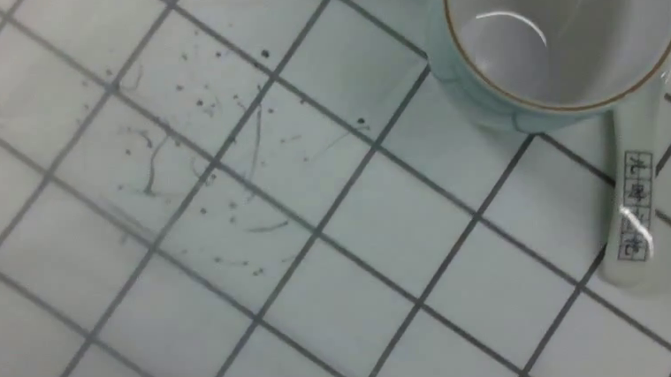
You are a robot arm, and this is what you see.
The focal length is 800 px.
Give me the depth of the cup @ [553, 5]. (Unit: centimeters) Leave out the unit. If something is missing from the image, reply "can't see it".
31.7
